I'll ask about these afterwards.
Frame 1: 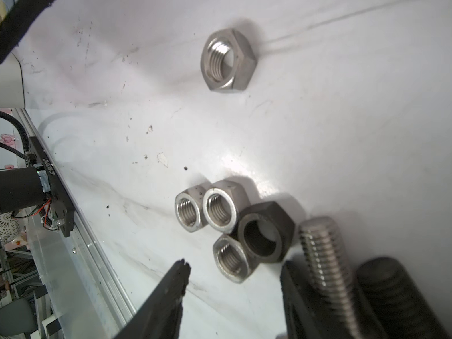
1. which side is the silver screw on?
Right.
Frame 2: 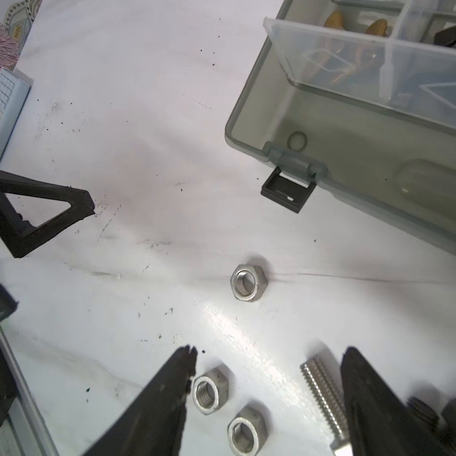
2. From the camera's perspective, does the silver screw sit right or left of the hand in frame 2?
Right.
